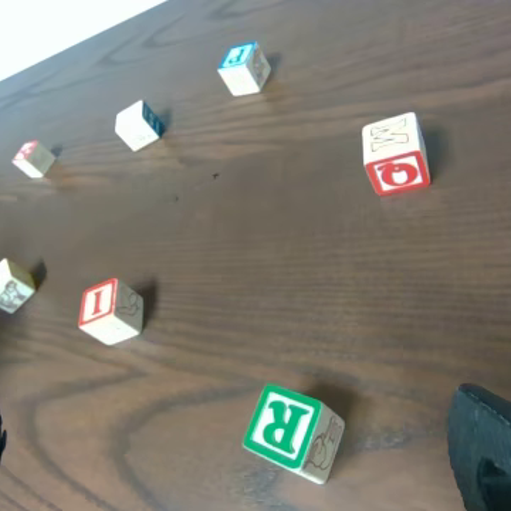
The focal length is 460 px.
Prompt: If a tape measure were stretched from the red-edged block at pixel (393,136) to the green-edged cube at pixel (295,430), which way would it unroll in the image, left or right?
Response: left

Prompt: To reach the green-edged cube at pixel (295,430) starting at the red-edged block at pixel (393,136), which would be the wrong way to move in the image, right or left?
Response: right

